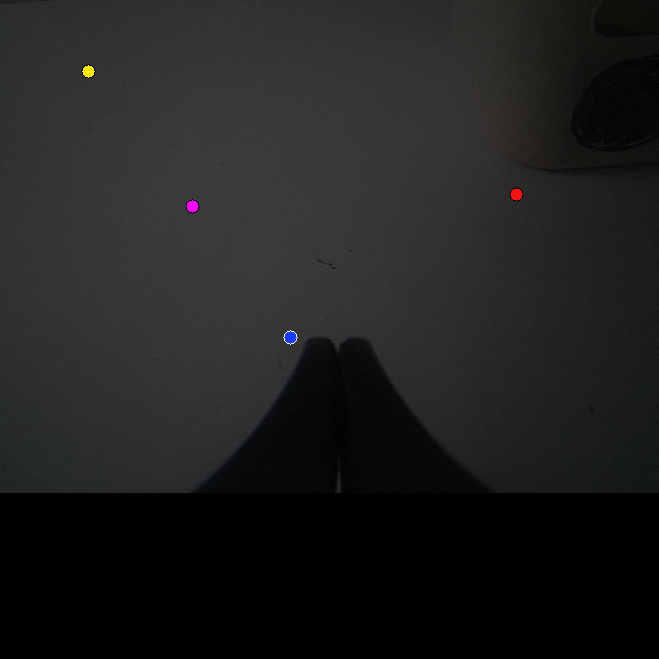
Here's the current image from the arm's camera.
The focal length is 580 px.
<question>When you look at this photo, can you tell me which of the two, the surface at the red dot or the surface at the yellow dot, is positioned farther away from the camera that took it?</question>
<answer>The surface at the yellow dot.</answer>
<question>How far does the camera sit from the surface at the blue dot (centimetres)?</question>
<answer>28.7 cm.</answer>
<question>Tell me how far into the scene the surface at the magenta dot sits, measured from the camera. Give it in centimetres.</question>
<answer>37.2 cm.</answer>
